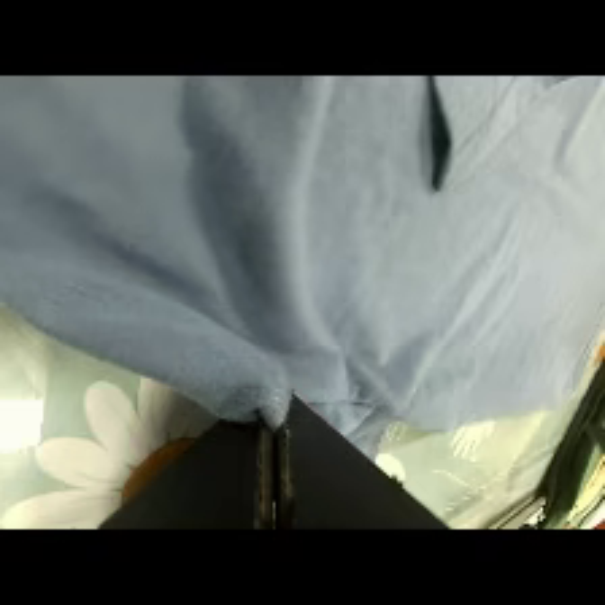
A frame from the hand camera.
How far off is the point at (x=384, y=338) from whoever took this picture?
(a) 3.4 inches
(b) 6.4 inches
(c) 12.0 inches
(c)
Measure how far the point at (x=384, y=338) and the point at (x=560, y=455) are from each other.
(a) 14.2 inches
(b) 22.2 inches
(b)
How far is the point at (x=471, y=449) located from the point at (x=484, y=511)?
(a) 5.7 inches
(b) 2.0 inches
(c) 1.1 inches
(d) 3.4 inches
(a)
how far away is the point at (x=209, y=252) from the camera in this shot
(a) 3.9 inches
(b) 1.9 inches
(c) 0.9 inches
(d) 7.9 inches
(d)
Where along the depth axis is the point at (x=552, y=257), counting from the camera?
(a) 26.7 inches
(b) 11.2 inches
(c) 7.2 inches
(d) 17.3 inches
(d)
distance from camera to the point at (x=484, y=511)?
(a) 23.7 inches
(b) 39.0 inches
(a)
